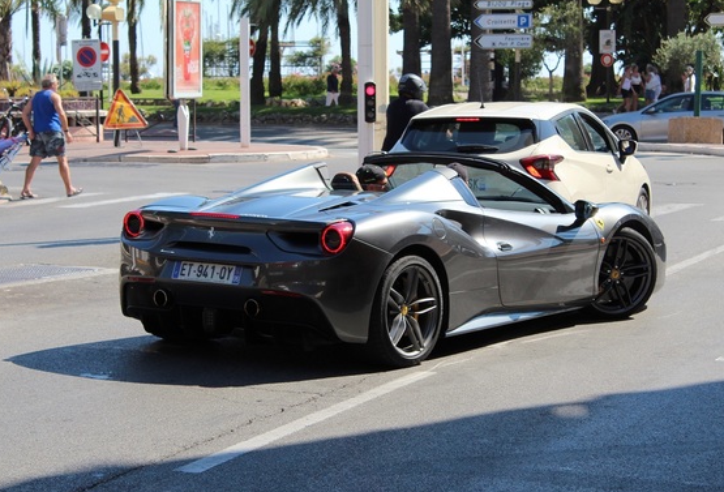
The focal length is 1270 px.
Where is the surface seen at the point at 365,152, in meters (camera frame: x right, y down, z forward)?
(0.05, -1.21, 16.41)

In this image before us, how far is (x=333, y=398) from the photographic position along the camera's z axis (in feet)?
22.3

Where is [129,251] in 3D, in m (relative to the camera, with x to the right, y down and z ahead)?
(-1.42, 0.03, 7.79)

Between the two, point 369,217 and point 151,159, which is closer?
point 369,217

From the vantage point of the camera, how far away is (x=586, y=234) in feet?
29.1

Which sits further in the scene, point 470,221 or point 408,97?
point 408,97

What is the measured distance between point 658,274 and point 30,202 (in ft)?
39.7

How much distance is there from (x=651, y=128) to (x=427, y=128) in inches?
868

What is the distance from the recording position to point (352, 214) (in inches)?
290

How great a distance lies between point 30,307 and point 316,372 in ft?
11.2

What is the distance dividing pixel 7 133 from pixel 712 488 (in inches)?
798

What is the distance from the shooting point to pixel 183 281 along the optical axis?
745 cm

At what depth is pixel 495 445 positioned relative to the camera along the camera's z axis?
5.79m

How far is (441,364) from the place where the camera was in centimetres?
769

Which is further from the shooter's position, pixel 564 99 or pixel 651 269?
pixel 564 99

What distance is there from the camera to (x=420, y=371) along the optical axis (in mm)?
7479

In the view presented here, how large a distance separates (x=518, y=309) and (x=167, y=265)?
7.69 ft

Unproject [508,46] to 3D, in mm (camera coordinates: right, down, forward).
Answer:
(3314, -4527, 28897)

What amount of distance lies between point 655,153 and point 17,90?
1850cm

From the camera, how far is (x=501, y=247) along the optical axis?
820cm

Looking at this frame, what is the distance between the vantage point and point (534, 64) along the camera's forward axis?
44857mm

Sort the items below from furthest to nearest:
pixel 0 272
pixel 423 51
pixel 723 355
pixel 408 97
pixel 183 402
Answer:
pixel 423 51 > pixel 408 97 > pixel 0 272 > pixel 723 355 > pixel 183 402

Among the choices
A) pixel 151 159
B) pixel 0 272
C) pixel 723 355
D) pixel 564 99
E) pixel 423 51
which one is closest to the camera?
pixel 723 355
